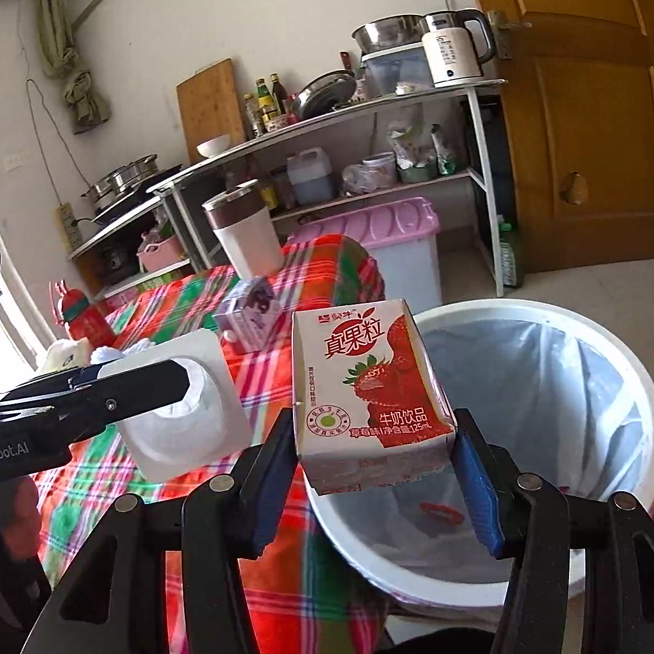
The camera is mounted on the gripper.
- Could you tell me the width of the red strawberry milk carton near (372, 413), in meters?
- Roughly 0.050 meters.
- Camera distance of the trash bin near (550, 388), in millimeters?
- I'd estimate 269 millimeters.
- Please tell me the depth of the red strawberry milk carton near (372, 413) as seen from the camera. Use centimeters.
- Close to 10.8 centimeters.
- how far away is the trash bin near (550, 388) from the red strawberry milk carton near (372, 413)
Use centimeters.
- approx 22.7 centimeters
